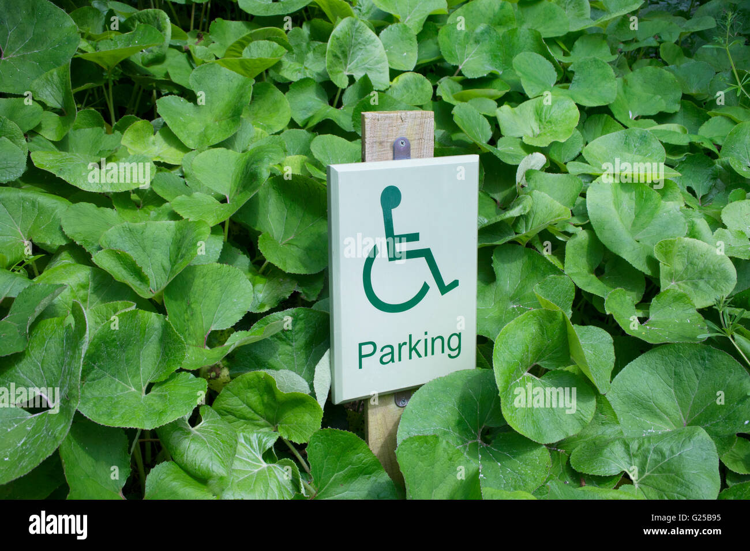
Q1. From the camera's point of view, is the green leaf at column 465, row 433 more than 180 cm away? Write 1 for yes and 0 for no.
A1. 0

Q2. How far does the wooden post at column 382, row 150 lie from the point of view of this shot?
A2. 119.2 cm

Q3. Any idea how far the wooden post at column 382, row 150 is from the round green leaf at column 657, row 463?
A3. 53.9 cm

